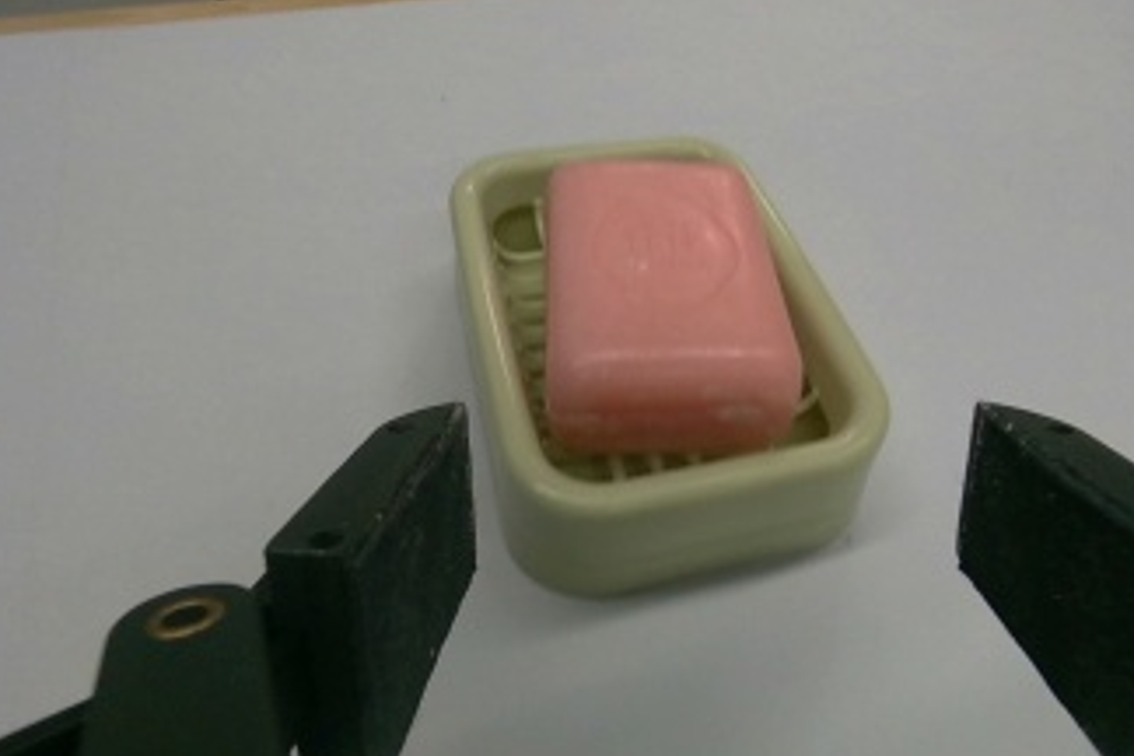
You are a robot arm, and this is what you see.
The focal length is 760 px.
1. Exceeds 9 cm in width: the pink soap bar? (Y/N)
N
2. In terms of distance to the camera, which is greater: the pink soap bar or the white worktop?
The white worktop
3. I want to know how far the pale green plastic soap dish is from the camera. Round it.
15 cm
